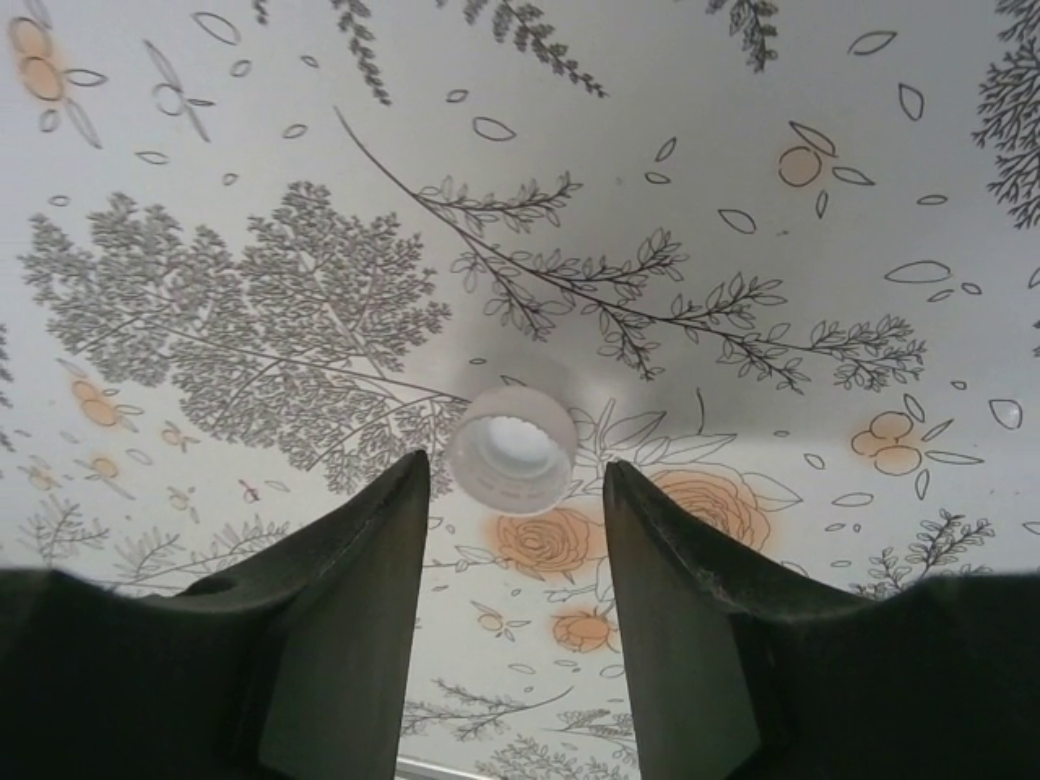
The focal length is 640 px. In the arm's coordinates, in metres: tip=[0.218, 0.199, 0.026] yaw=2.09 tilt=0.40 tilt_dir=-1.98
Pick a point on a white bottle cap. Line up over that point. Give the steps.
White bottle cap: pixel (512, 452)
Where the gripper would land: (523, 452)
Gap right in the picture ≈ -0.002 m
Gap up in the picture ≈ -0.001 m
Picture right, in the arm's axes = (cos(yaw), sin(yaw)) = (cos(2.09), sin(2.09)) = (-0.496, 0.868)
Picture up, in the arm's axes = (-sin(yaw), cos(yaw)) = (-0.868, -0.496)
Move = gap right * picture right + gap up * picture up = -0.002 * (-0.496, 0.868) + (-0.001) * (-0.868, -0.496) = (0.002, -0.001) m
Target = tip + move = (0.218, 0.199) + (0.002, -0.001) = (0.220, 0.198) m
Length of the move = sqrt(0.002^2 + (-0.001)^2) = 0.002 m
Lined up already (within 0.02 m)? 0.002 < 0.02, so yes
